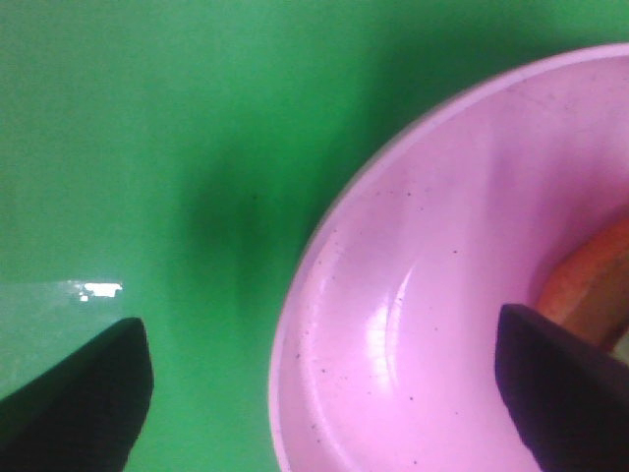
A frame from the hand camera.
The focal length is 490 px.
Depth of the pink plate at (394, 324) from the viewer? approximately 7 in
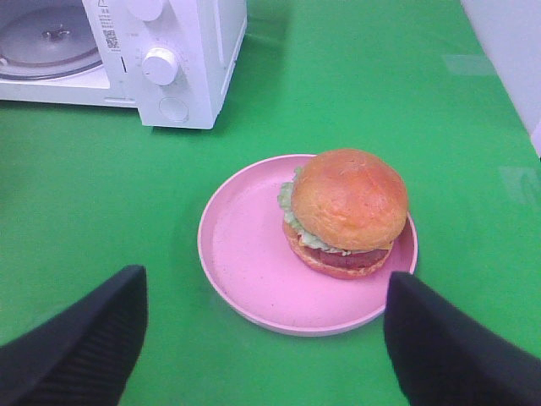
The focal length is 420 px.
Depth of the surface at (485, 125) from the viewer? approximately 22 in
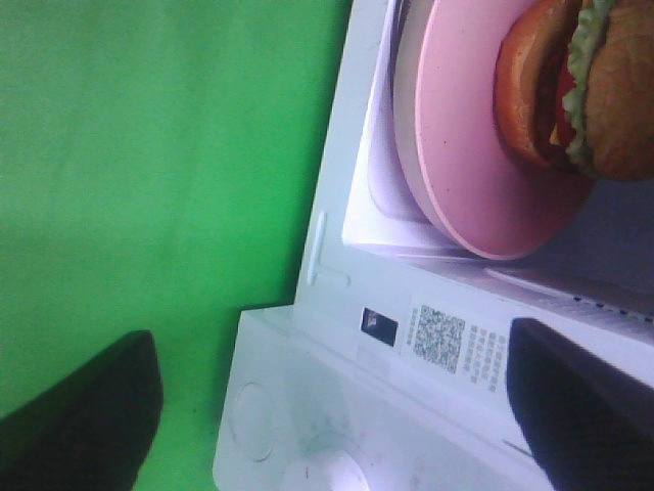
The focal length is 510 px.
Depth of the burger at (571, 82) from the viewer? approximately 10 in
